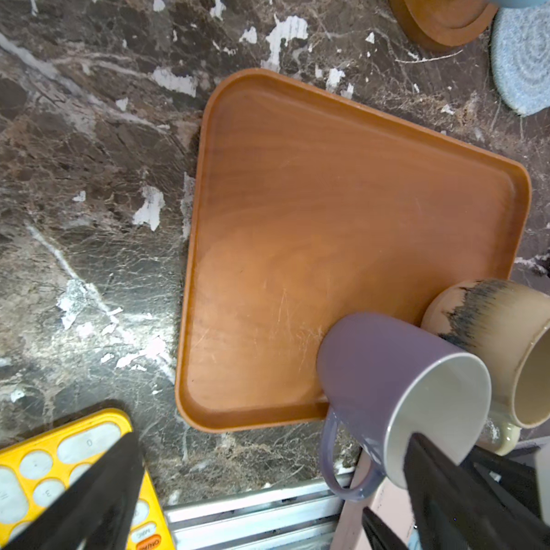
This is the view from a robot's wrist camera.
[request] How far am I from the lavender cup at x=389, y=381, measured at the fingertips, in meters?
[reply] 0.107 meters
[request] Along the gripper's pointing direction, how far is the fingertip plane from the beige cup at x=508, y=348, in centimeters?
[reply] 9.9 centimeters
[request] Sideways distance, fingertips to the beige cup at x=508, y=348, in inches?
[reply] 6.2 inches to the right
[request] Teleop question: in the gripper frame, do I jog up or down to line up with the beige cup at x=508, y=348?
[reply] down
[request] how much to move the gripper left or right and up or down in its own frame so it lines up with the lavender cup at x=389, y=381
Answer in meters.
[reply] 0.068 meters to the right, 0.044 meters down
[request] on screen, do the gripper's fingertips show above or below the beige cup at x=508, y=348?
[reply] below
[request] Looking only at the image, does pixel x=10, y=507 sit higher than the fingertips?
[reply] no
